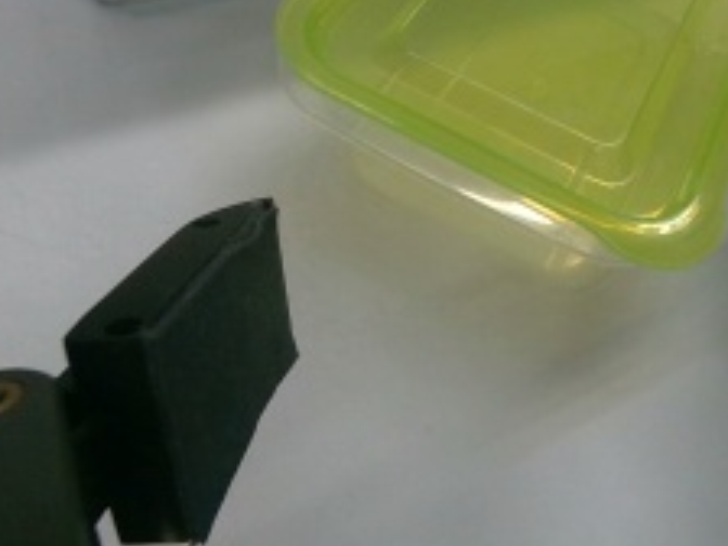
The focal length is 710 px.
Operator: What's farther from the viewpoint: the surface at (297, 248) or the surface at (349, 79)?
Robot: surface at (297, 248)
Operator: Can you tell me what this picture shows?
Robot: A black gripper finger is near a clear plastic container with a translucent yellow-green lid on a pale grey surface.
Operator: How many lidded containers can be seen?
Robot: One
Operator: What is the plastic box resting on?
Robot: A pale grey surface
Operator: Estimate the distance between the camera and the surface at (196, 63). Give it in meters.
Robot: 0.220
Operator: Quick one: depth of the surface at (677, 381)? Give it in meters.
Robot: 0.179
Operator: is the yellow-green lidded plastic box seen at (550, 53) behind the surface at (537, 225) depth-wise
(yes/no)
Robot: yes
